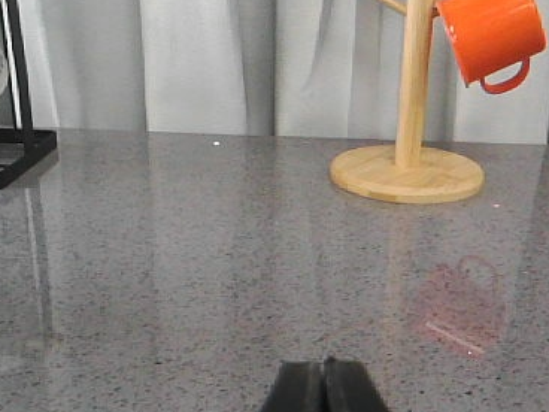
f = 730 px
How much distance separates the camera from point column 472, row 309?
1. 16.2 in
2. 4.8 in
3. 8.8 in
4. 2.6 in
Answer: 1. 16.2 in
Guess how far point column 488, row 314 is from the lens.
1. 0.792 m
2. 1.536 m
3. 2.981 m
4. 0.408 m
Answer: 4. 0.408 m
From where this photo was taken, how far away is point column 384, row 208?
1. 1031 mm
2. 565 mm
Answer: 2. 565 mm
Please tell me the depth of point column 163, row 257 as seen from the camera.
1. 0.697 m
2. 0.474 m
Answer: 2. 0.474 m
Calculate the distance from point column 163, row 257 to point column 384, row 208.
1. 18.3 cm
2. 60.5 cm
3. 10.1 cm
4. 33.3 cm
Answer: 1. 18.3 cm
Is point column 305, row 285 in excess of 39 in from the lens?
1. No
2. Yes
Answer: 1. No
